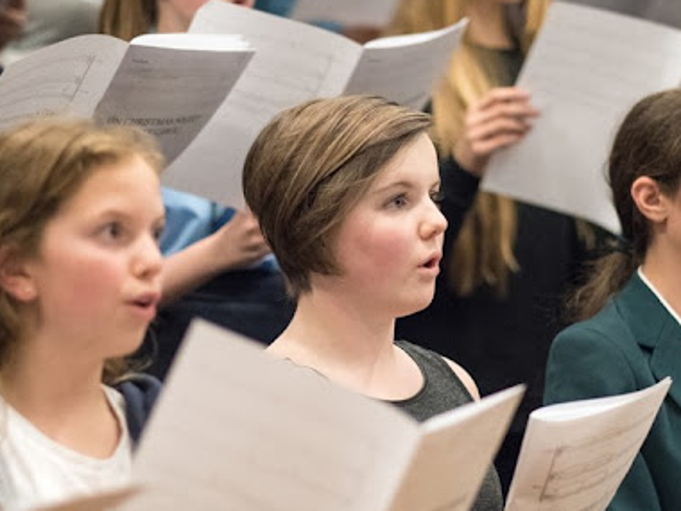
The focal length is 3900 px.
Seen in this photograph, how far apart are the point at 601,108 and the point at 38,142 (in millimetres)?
2987

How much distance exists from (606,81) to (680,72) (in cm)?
14

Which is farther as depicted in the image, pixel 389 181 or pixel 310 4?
pixel 310 4

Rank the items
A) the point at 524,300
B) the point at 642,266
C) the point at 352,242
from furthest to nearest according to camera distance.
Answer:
the point at 524,300 → the point at 642,266 → the point at 352,242

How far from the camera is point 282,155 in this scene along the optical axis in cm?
546

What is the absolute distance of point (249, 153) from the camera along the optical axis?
5606 millimetres

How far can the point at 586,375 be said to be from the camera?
5909 mm

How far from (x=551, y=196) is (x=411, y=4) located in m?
0.95

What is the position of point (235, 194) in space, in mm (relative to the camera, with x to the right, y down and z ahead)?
(-174, -101, 6470)

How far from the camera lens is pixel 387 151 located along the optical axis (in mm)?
5428

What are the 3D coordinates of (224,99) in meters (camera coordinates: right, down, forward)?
(-0.18, -0.25, 6.14)

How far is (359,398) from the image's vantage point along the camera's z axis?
3.90 m

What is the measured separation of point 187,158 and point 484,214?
140cm

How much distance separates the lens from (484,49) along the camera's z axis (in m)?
8.07

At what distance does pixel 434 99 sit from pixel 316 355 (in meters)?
2.32

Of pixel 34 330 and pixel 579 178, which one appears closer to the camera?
pixel 34 330

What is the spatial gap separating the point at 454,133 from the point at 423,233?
6.99 feet

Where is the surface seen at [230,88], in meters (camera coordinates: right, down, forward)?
(-0.17, -0.26, 5.99)

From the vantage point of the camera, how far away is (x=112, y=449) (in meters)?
4.58

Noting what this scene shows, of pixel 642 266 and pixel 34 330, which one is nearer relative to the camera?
pixel 34 330

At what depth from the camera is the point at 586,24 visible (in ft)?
23.7

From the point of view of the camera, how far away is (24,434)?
440 centimetres

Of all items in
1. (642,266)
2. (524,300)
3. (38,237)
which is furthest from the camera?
(524,300)
